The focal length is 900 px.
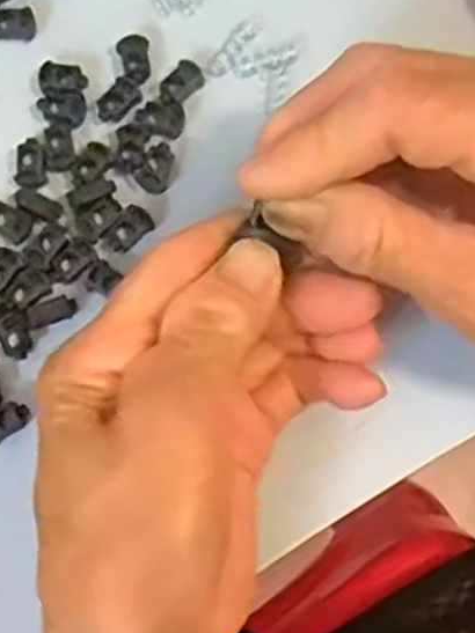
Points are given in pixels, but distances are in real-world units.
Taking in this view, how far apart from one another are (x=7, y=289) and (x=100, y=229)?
0.114 feet

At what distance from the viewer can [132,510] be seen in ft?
0.662

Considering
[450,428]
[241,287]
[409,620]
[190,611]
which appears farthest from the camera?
[409,620]

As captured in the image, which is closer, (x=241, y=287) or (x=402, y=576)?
(x=241, y=287)

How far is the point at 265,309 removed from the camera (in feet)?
0.764

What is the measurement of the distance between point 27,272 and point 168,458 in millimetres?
102

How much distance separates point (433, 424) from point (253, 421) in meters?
0.061

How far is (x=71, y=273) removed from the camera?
0.281m

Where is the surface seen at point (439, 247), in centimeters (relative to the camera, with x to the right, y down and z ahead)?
(4.9, -1.7, 22.5)

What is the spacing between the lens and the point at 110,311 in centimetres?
23.4

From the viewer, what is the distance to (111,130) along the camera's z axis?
0.289m

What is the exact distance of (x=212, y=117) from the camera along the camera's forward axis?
293mm

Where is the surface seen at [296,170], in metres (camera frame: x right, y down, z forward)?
(0.014, -0.036, 0.223)

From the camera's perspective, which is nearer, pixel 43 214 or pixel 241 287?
pixel 241 287

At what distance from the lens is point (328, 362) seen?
0.818 feet

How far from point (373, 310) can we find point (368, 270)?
0.055 ft

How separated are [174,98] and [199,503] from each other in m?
0.141

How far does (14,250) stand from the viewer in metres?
0.281

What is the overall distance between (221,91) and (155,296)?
0.300ft

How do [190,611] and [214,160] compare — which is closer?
[190,611]

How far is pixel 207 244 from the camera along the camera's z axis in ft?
0.794

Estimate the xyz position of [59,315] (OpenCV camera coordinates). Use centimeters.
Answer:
(-5.5, 0.0, 27.3)

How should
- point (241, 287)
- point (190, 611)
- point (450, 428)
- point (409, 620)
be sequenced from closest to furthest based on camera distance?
point (190, 611) → point (241, 287) → point (450, 428) → point (409, 620)
